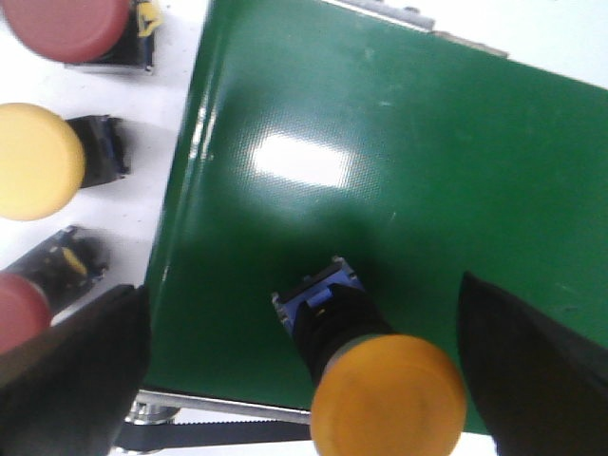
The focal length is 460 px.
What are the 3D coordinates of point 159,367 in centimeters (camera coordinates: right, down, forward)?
(-5.4, 5.9, 17.4)

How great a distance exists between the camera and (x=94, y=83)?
221 millimetres

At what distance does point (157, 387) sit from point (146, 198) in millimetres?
95

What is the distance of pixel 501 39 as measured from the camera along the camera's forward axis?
247 mm

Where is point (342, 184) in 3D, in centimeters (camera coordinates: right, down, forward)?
(1.4, -0.8, 17.5)

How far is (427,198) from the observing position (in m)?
0.180

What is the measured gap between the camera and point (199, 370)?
0.580 feet

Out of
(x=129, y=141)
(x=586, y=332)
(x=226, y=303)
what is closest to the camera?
(x=226, y=303)

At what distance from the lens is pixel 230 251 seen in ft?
0.565

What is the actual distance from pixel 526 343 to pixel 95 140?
173 mm

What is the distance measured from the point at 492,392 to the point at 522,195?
0.114m

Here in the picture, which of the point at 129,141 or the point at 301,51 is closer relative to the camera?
the point at 301,51

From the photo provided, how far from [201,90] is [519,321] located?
4.94 inches

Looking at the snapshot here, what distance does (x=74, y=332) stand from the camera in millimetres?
77

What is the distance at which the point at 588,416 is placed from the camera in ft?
0.219

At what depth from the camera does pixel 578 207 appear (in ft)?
0.625

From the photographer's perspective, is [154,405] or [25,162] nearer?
[25,162]

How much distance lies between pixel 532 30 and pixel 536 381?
0.225 meters

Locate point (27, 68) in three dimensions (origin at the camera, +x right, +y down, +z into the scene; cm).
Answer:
(-12.8, -6.4, 21.6)

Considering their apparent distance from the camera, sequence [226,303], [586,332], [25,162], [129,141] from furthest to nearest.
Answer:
[129,141] > [586,332] > [226,303] > [25,162]

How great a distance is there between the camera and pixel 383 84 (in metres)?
0.171

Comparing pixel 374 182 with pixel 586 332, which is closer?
pixel 374 182

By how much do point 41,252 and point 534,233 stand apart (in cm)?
20.5
